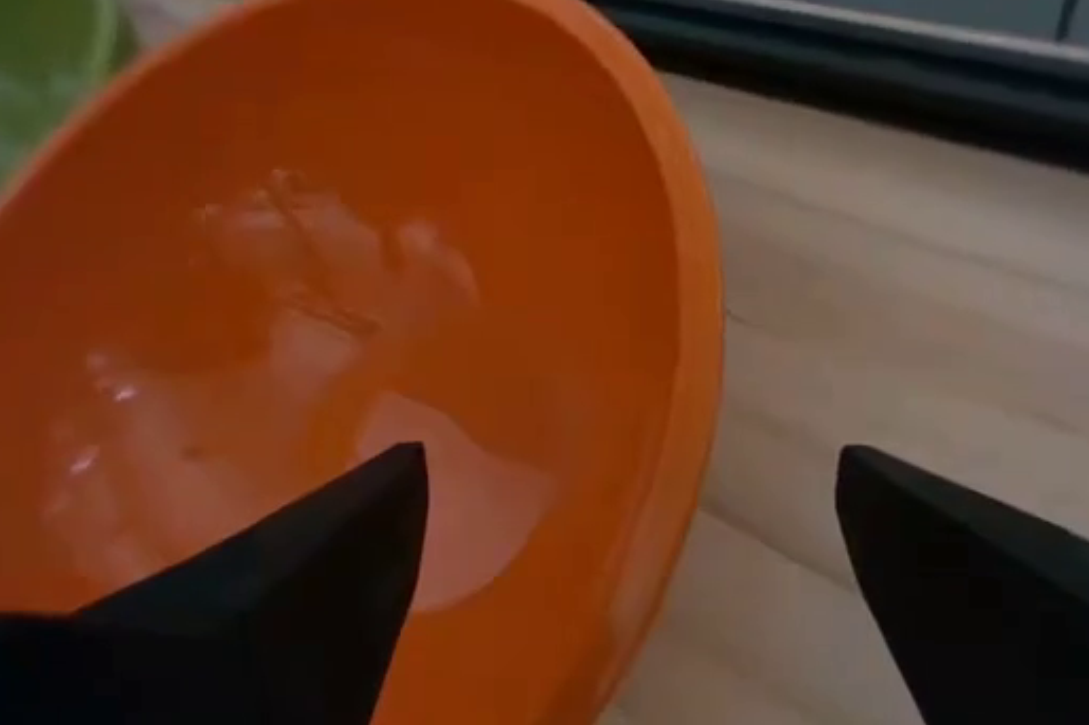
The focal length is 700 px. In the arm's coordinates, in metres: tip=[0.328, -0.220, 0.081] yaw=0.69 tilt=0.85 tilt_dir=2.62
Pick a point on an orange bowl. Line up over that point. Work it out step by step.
Orange bowl: pixel (352, 244)
Where the gripper would land: (726, 547)
Gap right in the picture ≈ -0.102 m
Gap up in the picture ≈ 0.092 m
Picture right, in the arm's axes = (cos(yaw), sin(yaw)) = (cos(0.69), sin(0.69)) = (0.771, 0.637)
Picture up, in the arm's axes = (-sin(yaw), cos(yaw)) = (-0.637, 0.771)
Move = gap right · picture right + gap up · picture up = -0.102 · (0.771, 0.637) + 0.092 · (-0.637, 0.771) = (-0.137, 0.006) m
Goal = tip + move = (0.328, -0.220) + (-0.137, 0.006) = (0.191, -0.214) m
Length of the move = √((-0.137)² + 0.006²) = 0.137 m
Lined up before moving (within 0.02 m)? 0.137 ≥ 0.02, so no
